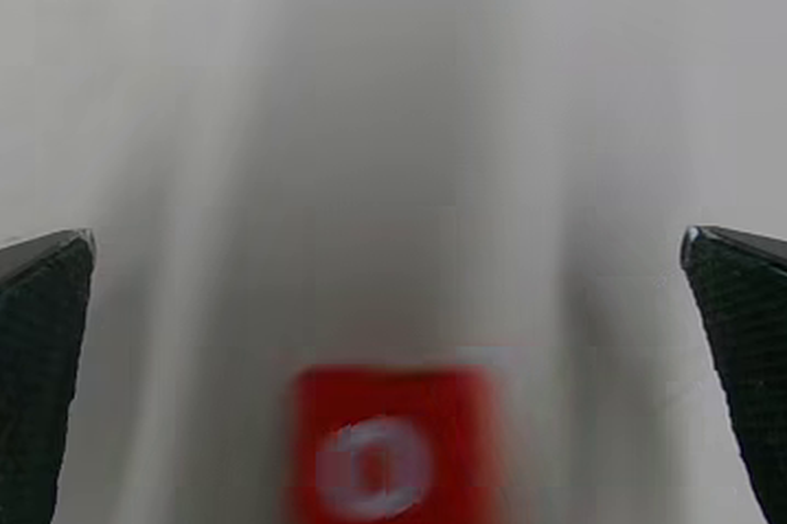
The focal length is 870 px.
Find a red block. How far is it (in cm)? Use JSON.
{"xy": [395, 490], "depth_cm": 12.6}
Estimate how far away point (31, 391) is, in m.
0.079
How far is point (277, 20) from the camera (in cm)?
18.3
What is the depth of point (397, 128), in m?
0.169
